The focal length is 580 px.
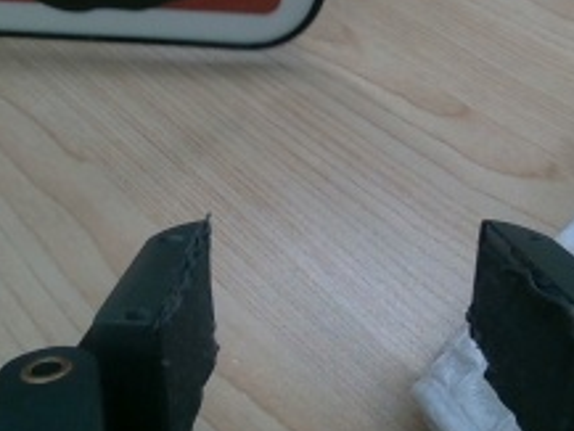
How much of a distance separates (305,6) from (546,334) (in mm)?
135

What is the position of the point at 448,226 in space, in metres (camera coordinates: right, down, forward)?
(0.048, 0.003, 0.170)

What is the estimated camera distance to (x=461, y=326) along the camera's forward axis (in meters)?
0.158

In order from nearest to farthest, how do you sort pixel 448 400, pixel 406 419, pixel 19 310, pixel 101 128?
pixel 448 400, pixel 406 419, pixel 19 310, pixel 101 128

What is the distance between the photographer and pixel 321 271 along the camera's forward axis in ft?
0.555

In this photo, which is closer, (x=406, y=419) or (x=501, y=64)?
(x=406, y=419)

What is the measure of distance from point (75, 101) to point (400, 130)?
0.373 ft

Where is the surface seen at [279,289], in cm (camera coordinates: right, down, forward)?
(-0.2, 2.2, 16.8)

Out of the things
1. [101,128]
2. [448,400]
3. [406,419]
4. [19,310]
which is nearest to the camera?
[448,400]

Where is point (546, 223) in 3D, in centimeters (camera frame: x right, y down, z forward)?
(7.6, 0.2, 16.7)

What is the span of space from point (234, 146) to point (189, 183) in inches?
0.75

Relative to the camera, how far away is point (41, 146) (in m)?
0.199

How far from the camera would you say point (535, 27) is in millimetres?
196

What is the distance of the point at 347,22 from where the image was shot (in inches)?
8.10

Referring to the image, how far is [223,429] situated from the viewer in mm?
154

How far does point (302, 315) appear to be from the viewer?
16.4 cm

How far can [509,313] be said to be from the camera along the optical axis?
8.3 centimetres

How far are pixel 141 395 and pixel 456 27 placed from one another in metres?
0.175

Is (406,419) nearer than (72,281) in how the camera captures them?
Yes

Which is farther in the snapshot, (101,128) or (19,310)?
(101,128)

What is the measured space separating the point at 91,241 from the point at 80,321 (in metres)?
0.025

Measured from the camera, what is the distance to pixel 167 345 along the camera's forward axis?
67 millimetres

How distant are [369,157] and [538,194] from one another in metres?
0.052
